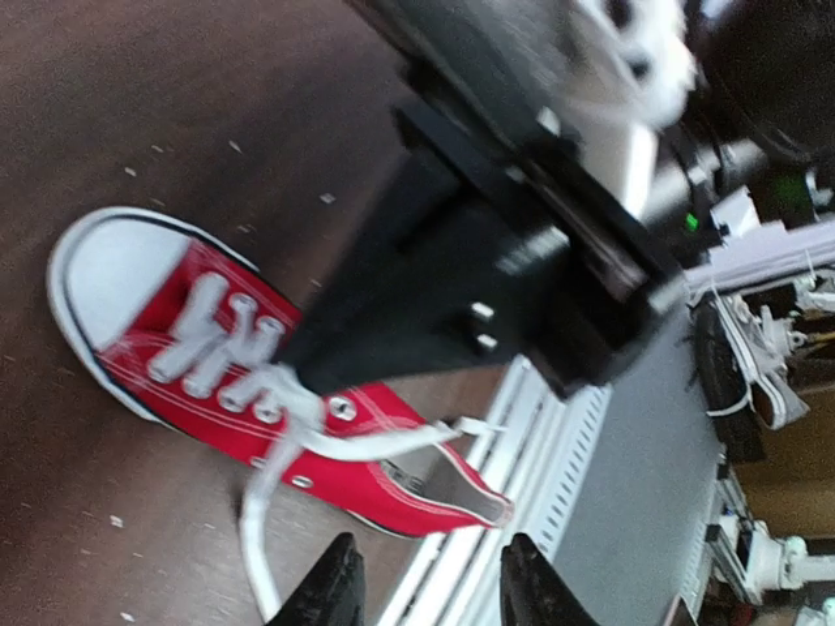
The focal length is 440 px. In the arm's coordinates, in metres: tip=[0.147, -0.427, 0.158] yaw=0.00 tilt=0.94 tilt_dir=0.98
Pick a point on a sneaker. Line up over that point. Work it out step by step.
Sneaker: at (247, 378)
Spot straight below the gripper: (260, 496)
Offset right in the image ≈ -0.022 m
Offset up in the image ≈ 0.054 m
Image right, in the arm's axes = (cos(yaw), sin(yaw)) = (cos(0.00), sin(0.00)) = (1.000, 0.000)
Image up, in the arm's axes = (-sin(yaw), cos(yaw)) = (0.000, 1.000)
Move = offset right × image right + offset up × image up = -0.022 × (1.000, 0.000) + 0.054 × (0.000, 1.000) = (-0.022, 0.054) m
New position = tip + move = (0.147, -0.427) + (-0.022, 0.054) = (0.125, -0.373) m
Distance to move = √((-0.022)² + 0.054²) = 0.058 m
Lined up to begin with (within 0.02 m)? 0.058 ≥ 0.02, so no
